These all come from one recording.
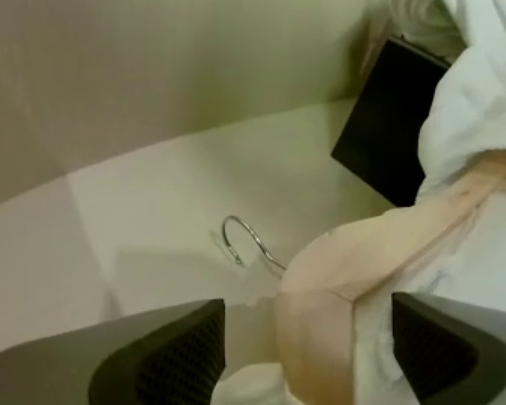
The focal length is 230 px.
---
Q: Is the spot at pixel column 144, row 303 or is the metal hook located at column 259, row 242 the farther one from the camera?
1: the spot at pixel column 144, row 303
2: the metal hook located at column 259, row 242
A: 2
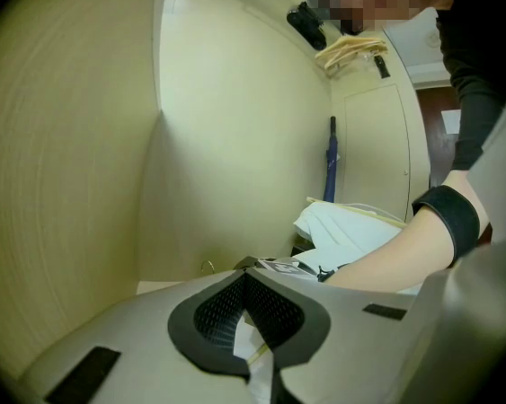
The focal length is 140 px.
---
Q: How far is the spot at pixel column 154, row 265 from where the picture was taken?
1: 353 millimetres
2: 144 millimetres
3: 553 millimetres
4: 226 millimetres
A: 1
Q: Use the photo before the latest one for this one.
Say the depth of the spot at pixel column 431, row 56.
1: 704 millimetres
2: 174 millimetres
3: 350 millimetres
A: 2
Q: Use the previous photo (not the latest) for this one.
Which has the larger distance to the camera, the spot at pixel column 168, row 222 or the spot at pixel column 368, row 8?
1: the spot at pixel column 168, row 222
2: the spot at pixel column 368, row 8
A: 2
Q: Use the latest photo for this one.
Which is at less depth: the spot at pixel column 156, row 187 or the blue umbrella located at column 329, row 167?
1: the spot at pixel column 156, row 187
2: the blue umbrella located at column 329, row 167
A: 1
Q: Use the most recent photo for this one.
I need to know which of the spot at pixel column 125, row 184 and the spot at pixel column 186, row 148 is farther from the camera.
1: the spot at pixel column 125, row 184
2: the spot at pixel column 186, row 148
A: 2
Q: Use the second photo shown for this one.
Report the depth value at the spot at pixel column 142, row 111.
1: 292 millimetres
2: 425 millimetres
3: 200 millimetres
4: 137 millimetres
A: 3
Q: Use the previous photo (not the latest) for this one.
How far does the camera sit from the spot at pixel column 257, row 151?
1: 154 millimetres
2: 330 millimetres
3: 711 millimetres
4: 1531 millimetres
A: 2
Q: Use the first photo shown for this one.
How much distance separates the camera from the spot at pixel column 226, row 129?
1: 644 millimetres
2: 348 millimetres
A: 2
